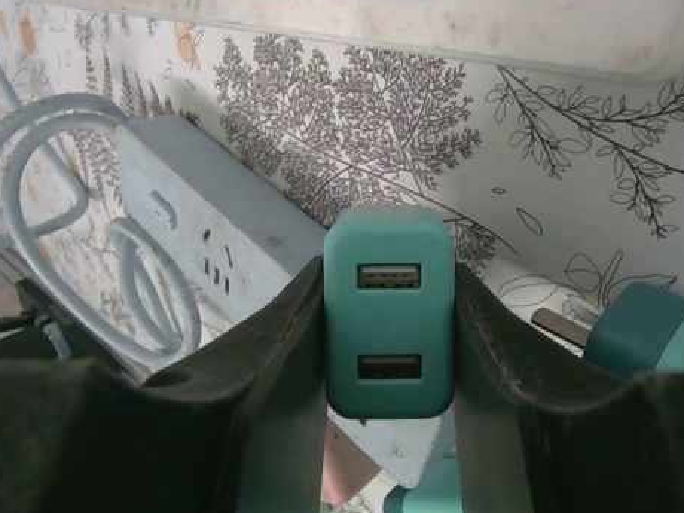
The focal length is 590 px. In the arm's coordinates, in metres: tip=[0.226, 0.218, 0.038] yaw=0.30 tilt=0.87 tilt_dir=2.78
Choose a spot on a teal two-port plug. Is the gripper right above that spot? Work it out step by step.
Teal two-port plug: pixel (388, 311)
Going straight down, the gripper lands at: (454, 240)
Offset right in the picture ≈ 0.023 m (as if seen from straight overhead; perspective puts the point's pixel left of the landing spot)
Offset up in the picture ≈ 0.011 m (as if seen from straight overhead; perspective puts the point's pixel below the landing spot)
Picture right, in the arm's axes = (cos(yaw), sin(yaw)) = (cos(0.30), sin(0.30)) = (0.955, 0.296)
Picture up, in the arm's axes = (-sin(yaw), cos(yaw)) = (-0.296, 0.955)
Move = offset right × picture right + offset up × picture up = 0.023 × (0.955, 0.296) + 0.011 × (-0.296, 0.955) = (0.019, 0.017) m
New position = tip + move = (0.226, 0.218) + (0.019, 0.017) = (0.245, 0.235) m
Distance to move = √(0.019² + 0.017²) = 0.025 m
Lined up (within 0.02 m)? 0.025 ≥ 0.02, so no
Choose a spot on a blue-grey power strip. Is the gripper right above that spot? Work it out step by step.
Blue-grey power strip: pixel (216, 216)
Going straight down, the gripper lands at: (454, 240)
Offset right in the picture ≈ -0.079 m
Offset up in the picture ≈ -0.007 m (as if seen from straight overhead; perspective puts the point's pixel above the landing spot)
Picture right, in the arm's axes = (cos(yaw), sin(yaw)) = (cos(0.30), sin(0.30)) = (0.955, 0.296)
Picture up, in the arm's axes = (-sin(yaw), cos(yaw)) = (-0.296, 0.955)
Move = offset right × picture right + offset up × picture up = -0.079 × (0.955, 0.296) + (-0.007) × (-0.296, 0.955) = (-0.073, -0.030) m
New position = tip + move = (0.226, 0.218) + (-0.073, -0.030) = (0.153, 0.188) m
Distance to move = √((-0.073)² + (-0.030)²) = 0.079 m
Lined up (within 0.02 m)? 0.079 ≥ 0.02, so no
